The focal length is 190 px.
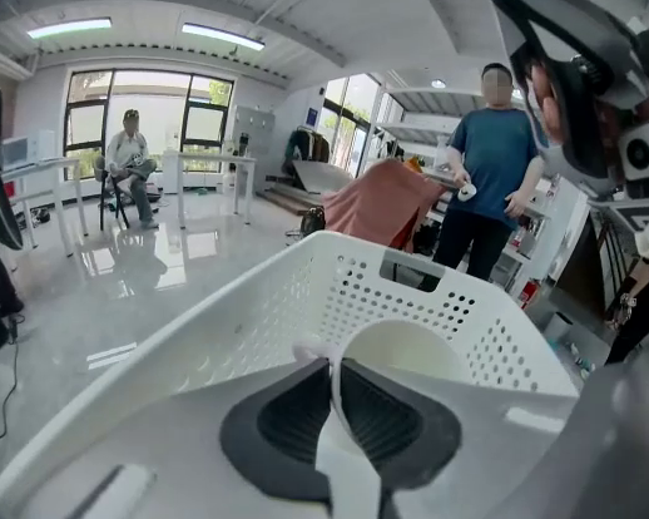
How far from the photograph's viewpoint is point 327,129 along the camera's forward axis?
196.10 inches

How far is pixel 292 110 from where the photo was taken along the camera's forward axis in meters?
4.01

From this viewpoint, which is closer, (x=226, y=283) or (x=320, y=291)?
(x=320, y=291)

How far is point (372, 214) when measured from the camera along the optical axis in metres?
1.03

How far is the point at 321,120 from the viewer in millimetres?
4721

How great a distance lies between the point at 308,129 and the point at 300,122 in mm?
308

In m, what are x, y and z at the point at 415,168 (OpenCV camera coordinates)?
(0.522, -0.533, 0.971)

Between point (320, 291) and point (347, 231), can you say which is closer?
point (320, 291)

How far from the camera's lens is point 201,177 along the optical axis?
3.51m

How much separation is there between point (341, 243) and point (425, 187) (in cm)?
92.2

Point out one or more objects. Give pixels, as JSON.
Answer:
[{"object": "cream round cup", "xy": [411, 344]}, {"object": "white perforated plastic basket", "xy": [303, 281]}]

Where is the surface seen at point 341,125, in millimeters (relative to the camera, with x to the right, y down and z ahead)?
(491, -4159, 5176)

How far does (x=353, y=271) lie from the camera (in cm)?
25.9

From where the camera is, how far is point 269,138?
3.75 meters

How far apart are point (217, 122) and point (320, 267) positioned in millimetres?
5053

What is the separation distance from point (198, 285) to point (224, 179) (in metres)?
3.35

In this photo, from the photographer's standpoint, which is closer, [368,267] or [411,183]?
[368,267]

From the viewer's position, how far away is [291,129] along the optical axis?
4257mm
